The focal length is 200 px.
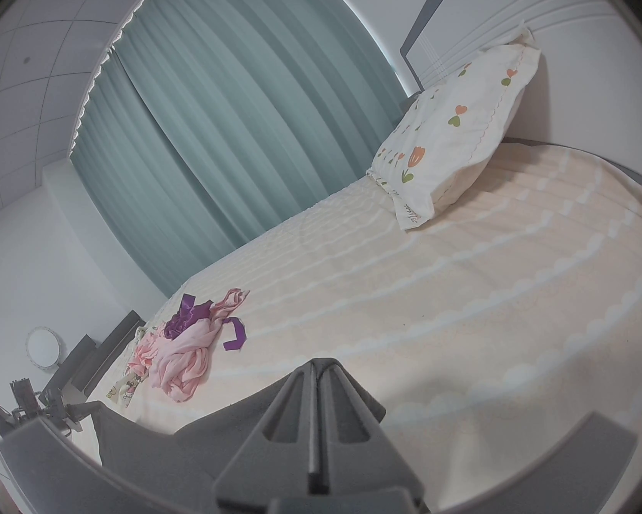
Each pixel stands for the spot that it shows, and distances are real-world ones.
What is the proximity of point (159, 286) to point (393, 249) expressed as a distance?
290.0 centimetres

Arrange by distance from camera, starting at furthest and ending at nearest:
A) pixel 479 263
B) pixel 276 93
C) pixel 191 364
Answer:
1. pixel 276 93
2. pixel 191 364
3. pixel 479 263

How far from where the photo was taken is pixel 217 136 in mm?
1173

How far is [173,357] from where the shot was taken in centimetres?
28.6

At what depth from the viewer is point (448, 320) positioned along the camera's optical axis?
0.17 meters

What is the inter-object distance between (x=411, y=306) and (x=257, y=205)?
55.62 inches

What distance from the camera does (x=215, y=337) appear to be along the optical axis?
1.277 feet

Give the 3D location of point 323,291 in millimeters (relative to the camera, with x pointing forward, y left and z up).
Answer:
(326, -4, -57)

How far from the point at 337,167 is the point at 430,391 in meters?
1.30

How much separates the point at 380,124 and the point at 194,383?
1450 mm

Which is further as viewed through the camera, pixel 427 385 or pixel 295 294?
pixel 295 294

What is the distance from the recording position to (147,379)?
0.39 meters

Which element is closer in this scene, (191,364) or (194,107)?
(191,364)

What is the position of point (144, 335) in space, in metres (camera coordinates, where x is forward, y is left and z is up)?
(0.542, 0.651, -0.286)

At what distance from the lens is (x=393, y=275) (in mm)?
264

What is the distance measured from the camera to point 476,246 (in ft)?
0.70

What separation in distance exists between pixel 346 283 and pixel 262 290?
0.24 m

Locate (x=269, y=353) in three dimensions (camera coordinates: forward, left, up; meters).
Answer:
(0.266, 0.075, -0.141)

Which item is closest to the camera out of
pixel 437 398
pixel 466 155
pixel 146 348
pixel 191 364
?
pixel 437 398

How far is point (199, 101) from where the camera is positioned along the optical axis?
3.405 ft

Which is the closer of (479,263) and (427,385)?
(427,385)

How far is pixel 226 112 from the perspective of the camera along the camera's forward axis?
3.547ft

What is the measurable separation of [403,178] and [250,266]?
580 mm
